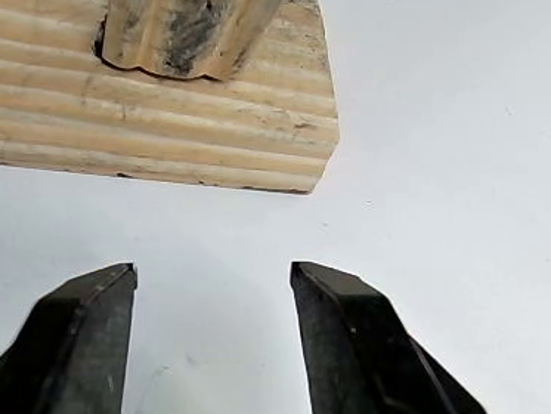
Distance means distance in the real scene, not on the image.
The vector from pixel (x=61, y=46) to pixel (x=222, y=117) has a length of 5 cm.
Pixel (x=61, y=46) sits 13 cm from the camera.
The range from the camera to pixel (x=18, y=39) is 12 cm.
The distance from the camera to pixel (x=25, y=197) is 12 cm.
Seen from the camera, pixel (x=25, y=192) lies at a depth of 12 cm.
Looking at pixel (x=33, y=240) and pixel (x=222, y=117), the camera sits closer to pixel (x=33, y=240).
The camera is separated from pixel (x=176, y=62) by 13 cm.
